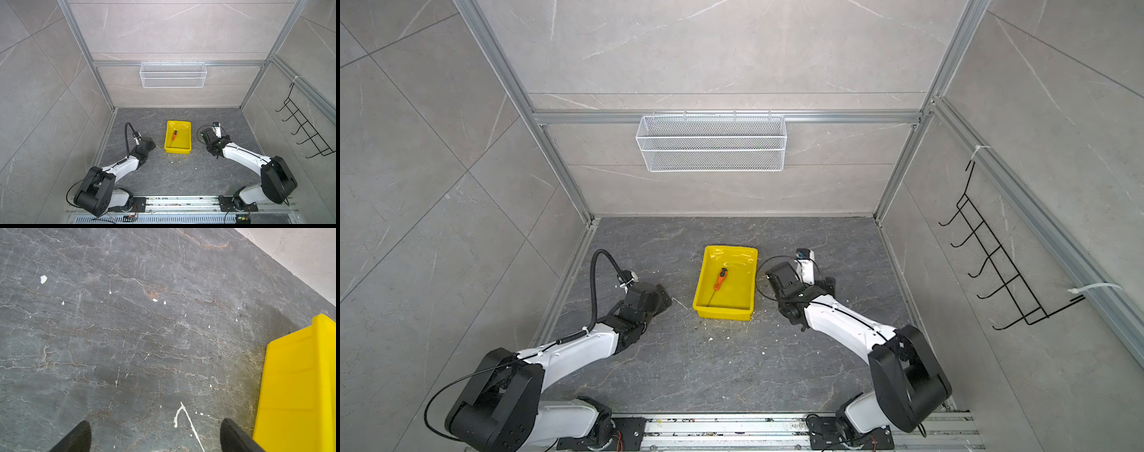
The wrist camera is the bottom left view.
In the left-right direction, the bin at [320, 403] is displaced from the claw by 148 mm to the right.
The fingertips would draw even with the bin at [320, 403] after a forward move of 39 mm.
